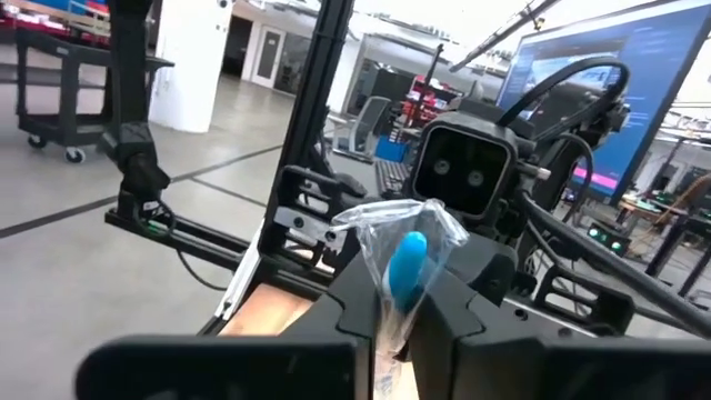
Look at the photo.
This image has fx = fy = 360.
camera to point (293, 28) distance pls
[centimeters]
approx. 551.0 cm
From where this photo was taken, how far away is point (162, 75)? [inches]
approx. 151.4 in
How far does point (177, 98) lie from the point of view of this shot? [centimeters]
approx. 399.5 cm
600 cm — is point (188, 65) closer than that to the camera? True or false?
true
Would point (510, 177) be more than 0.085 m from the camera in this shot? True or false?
true
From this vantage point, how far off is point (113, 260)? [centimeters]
approx. 182.8 cm
